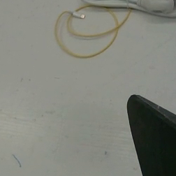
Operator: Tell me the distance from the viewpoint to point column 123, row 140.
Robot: The range from the camera to point column 123, row 140 is 0.404 meters.
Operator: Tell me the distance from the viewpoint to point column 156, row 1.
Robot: The range from the camera to point column 156, row 1 is 0.427 meters.
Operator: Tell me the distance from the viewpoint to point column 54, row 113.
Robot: The range from the camera to point column 54, row 113 is 0.434 meters.
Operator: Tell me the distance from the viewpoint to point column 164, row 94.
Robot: The range from the camera to point column 164, row 94 is 0.417 meters.
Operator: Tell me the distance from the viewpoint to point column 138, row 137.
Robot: The range from the camera to point column 138, row 137 is 0.138 meters.
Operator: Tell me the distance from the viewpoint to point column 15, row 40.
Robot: The range from the camera to point column 15, row 40 is 0.496 meters.
